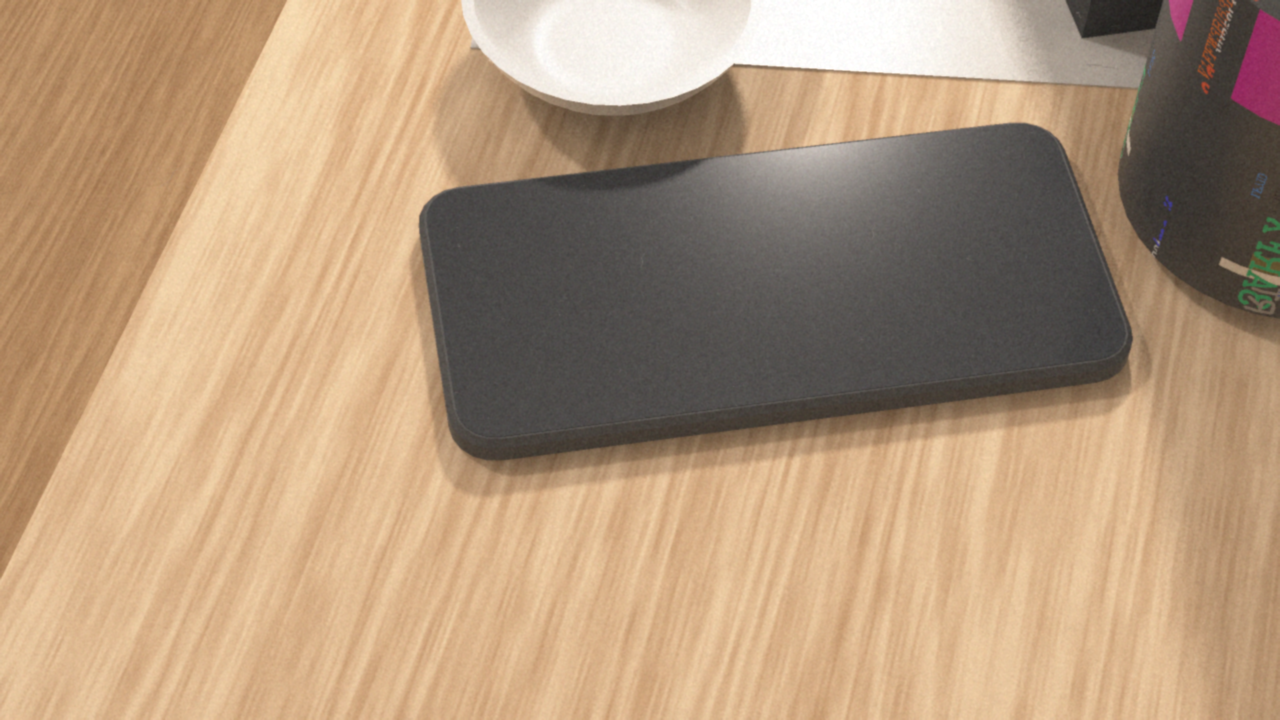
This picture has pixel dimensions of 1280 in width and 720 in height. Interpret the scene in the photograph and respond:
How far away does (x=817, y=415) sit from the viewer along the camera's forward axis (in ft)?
1.76

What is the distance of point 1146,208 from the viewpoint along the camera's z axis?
556 millimetres

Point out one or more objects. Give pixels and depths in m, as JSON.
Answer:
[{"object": "phone", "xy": [765, 290], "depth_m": 0.550}]

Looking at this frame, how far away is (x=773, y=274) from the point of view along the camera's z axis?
55.3cm

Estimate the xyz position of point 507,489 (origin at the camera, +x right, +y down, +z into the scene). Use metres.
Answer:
(-0.030, 0.029, 0.525)

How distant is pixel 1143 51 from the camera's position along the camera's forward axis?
0.61 m

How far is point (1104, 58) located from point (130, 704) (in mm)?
295

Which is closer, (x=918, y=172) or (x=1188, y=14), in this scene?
(x=1188, y=14)

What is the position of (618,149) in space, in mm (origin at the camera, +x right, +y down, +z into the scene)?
(-5, -52, 586)

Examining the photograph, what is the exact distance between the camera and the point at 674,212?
0.56 m

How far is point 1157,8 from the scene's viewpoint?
60.8 centimetres

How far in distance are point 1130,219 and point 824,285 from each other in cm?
7.8

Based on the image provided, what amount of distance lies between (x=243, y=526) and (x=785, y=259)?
141 millimetres

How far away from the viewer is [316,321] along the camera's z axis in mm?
552

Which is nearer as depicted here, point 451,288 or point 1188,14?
point 1188,14

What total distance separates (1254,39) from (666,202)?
0.476 ft

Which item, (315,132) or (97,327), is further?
(97,327)

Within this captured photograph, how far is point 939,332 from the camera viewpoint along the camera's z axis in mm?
544
